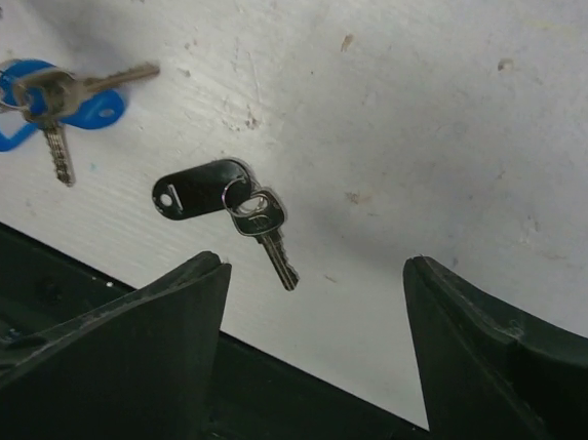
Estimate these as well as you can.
Which way should the camera pan to bring the black tag at (188, 190) to the centre of the view, right or left?
A: left B: right
A
To remove the black tag at (188, 190) from the shot by discarding one half, right or left, which half goes?
A: right B: left
B
